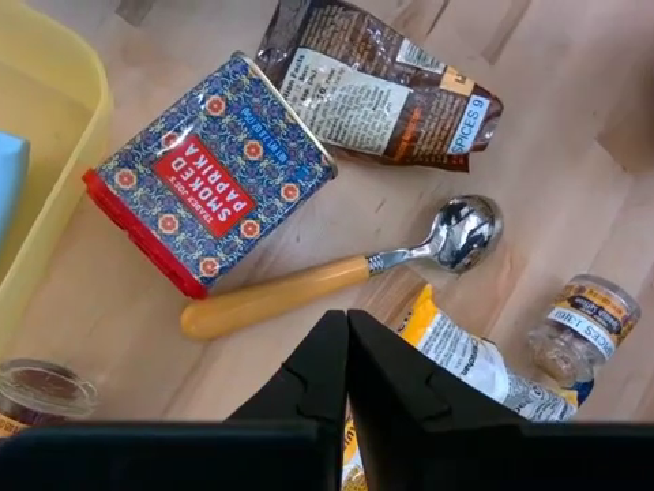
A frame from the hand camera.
Operator: I'd like the distance from the camera to the spot at pixel 511,214. Tell me briefly.
Robot: Looks like 27.2 cm.
Operator: Looking at this photo, would you say the spot at pixel 151,299 is nearer to the camera than the spot at pixel 534,96? (Y/N)
Robot: Y
Operator: Verify: the spot at pixel 168,64 has smaller depth from the camera than the spot at pixel 258,85. (Y/N)
Robot: N
Operator: Tell me: the spot at pixel 258,400 or the spot at pixel 30,401, which is nearer the camera? Tell me briefly.
Robot: The spot at pixel 258,400 is closest.
Operator: What's the distance between the spot at pixel 258,400 and the spot at pixel 30,401? Tell me briefly.
Robot: Approximately 14.6 cm.
